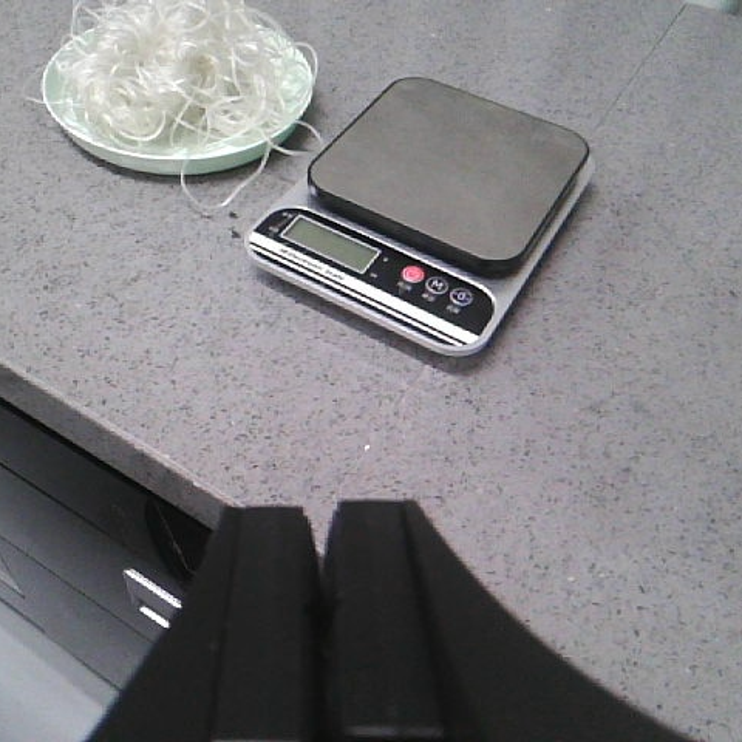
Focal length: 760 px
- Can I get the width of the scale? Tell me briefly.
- I'd estimate 5.5 inches.
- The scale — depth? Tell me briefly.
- The scale sits about 16.6 inches away.
